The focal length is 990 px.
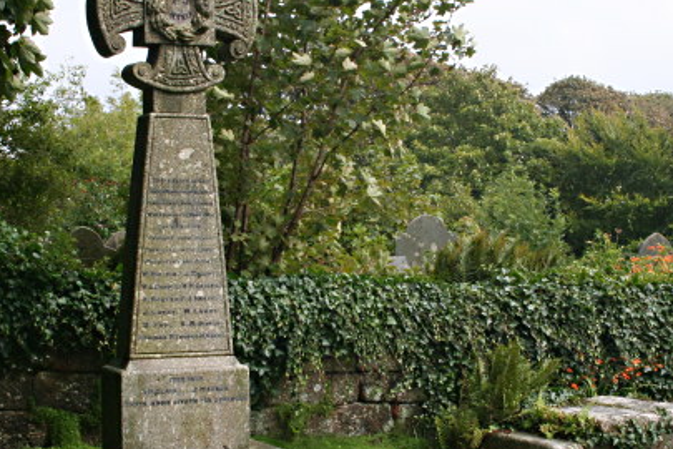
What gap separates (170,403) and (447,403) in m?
3.15

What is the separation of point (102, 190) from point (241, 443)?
12064mm

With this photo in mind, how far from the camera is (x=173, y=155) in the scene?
256 inches

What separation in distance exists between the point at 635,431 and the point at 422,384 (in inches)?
72.5

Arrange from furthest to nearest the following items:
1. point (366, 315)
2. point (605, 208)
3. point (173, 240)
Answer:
point (605, 208) > point (366, 315) > point (173, 240)

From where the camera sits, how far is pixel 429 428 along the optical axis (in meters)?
8.61

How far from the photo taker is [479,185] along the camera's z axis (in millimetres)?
29764

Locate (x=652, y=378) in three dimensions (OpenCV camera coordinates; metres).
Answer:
(3.12, 1.52, 9.64)

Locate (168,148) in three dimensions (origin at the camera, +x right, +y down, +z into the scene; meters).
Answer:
(-1.09, -0.49, 6.50)

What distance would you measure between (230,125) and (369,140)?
127 centimetres

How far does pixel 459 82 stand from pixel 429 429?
2666 cm

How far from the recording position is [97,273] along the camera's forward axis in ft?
24.9

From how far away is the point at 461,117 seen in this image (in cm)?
3385

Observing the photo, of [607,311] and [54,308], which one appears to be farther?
[607,311]

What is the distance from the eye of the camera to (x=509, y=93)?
3441cm

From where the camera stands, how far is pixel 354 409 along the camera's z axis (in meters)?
8.38

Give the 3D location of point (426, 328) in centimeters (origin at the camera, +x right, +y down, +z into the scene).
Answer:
(78, 90, 854)

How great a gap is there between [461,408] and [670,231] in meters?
20.8

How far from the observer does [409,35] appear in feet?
28.5

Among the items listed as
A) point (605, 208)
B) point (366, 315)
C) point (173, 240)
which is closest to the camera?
point (173, 240)

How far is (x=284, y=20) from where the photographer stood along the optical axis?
835 cm

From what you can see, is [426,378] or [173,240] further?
[426,378]

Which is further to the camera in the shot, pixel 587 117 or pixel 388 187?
pixel 587 117
